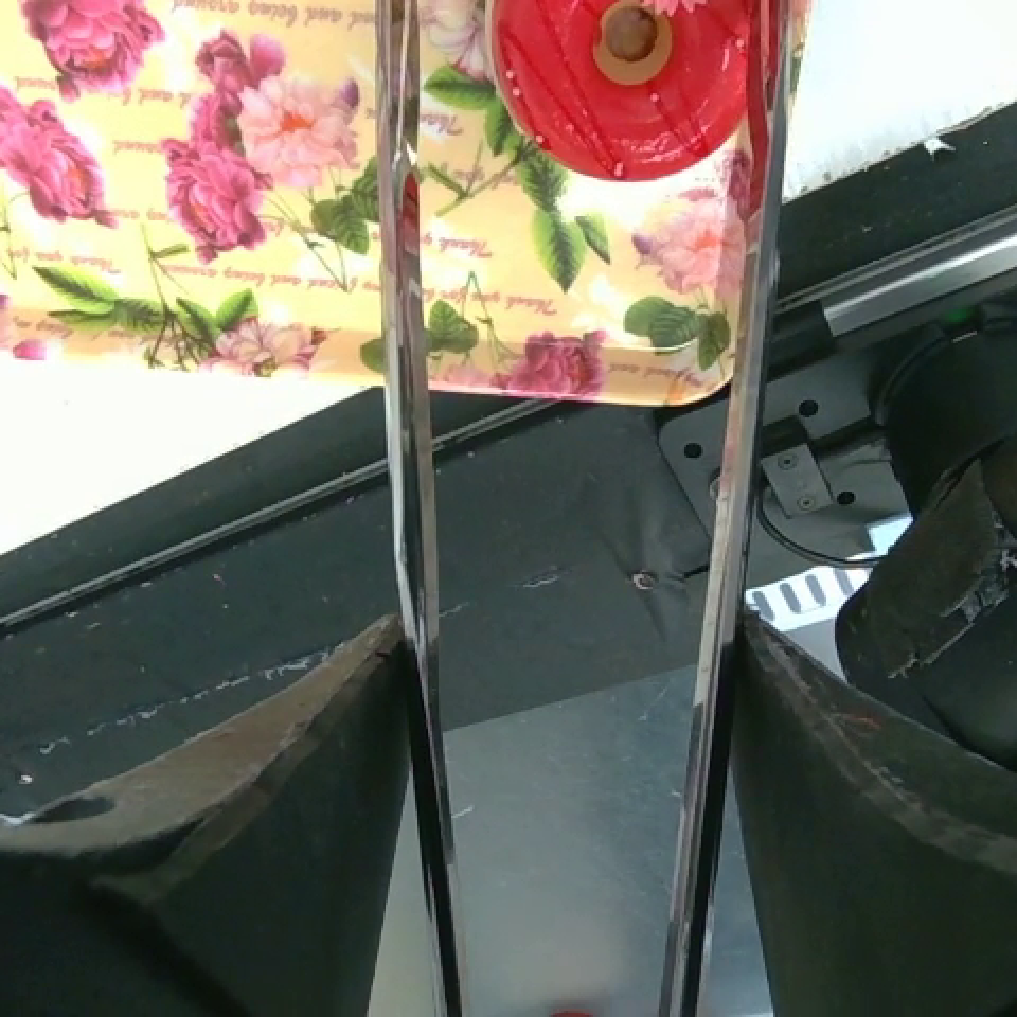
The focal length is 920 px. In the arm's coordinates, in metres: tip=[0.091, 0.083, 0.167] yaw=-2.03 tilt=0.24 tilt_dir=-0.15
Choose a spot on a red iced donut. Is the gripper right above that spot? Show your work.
Red iced donut: pixel (617, 75)
Going straight down, the gripper lands at: (612, 264)
Gap right in the image ~ 0.002 m
Gap up in the image ~ 0.058 m
Image right, in the arm's axes = (cos(yaw), sin(yaw)) = (cos(-2.03), sin(-2.03)) = (-0.443, -0.896)
Image up, in the arm's axes = (-sin(yaw), cos(yaw)) = (0.896, -0.443)
Move = gap right * image right + gap up * image up = 0.002 * (-0.443, -0.896) + 0.058 * (0.896, -0.443) = (0.051, -0.027) m
Target = tip + move = (0.091, 0.083) + (0.051, -0.027) = (0.142, 0.056) m
Length of the move = sqrt(0.051**2 + (-0.027)**2) = 0.058 m
Lined up (within 0.02 m)? 0.058 >= 0.02, so no
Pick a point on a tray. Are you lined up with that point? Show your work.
Tray: pixel (49, 179)
Going straight down, the gripper lands at: (612, 264)
Gap right in the image ~ -0.164 m
Gap up in the image ~ 0.024 m
Image right, in the arm's axes = (cos(yaw), sin(yaw)) = (cos(-2.03), sin(-2.03)) = (-0.443, -0.896)
Image up, in the arm's axes = (-sin(yaw), cos(yaw)) = (0.896, -0.443)
Move = gap right * image right + gap up * image up = -0.164 * (-0.443, -0.896) + 0.024 * (0.896, -0.443) = (0.094, 0.136) m
Target = tip + move = (0.091, 0.083) + (0.094, 0.136) = (0.185, 0.219) m
Length of the move = sqrt(0.094**2 + 0.136**2) = 0.165 m
Lined up (within 0.02 m)? 0.165 >= 0.02, so no
